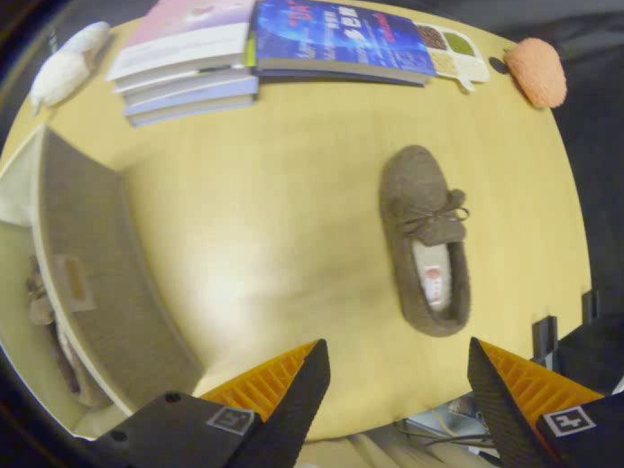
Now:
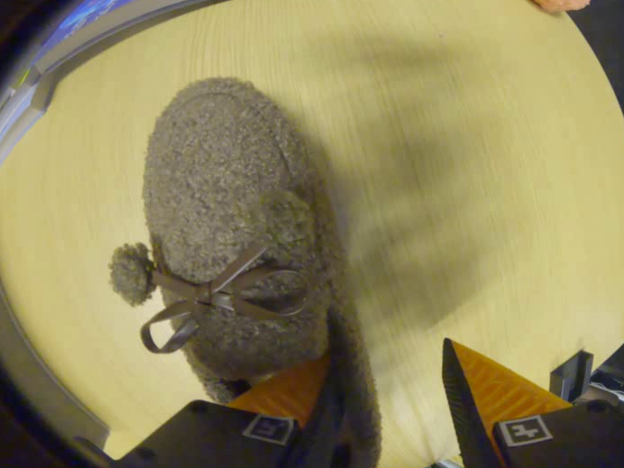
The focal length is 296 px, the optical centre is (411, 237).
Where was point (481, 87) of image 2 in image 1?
[499, 160]
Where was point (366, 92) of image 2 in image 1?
[454, 157]
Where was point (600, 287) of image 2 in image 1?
[559, 273]
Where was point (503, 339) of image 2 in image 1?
[507, 285]
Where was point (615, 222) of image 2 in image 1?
[566, 237]
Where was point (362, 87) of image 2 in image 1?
[452, 155]
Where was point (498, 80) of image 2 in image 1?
[506, 156]
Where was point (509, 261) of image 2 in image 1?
[509, 243]
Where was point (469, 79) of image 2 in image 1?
[493, 156]
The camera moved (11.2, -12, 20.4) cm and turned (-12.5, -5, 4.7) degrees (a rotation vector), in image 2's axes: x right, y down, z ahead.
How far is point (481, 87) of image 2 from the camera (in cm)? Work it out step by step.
In image 1: (499, 160)
Lens distortion: too large to triangulate
Depth ≈ 20.2 cm
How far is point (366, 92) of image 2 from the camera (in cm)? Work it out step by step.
In image 1: (454, 157)
Lens distortion: too large to triangulate
Depth ≈ 16.8 cm
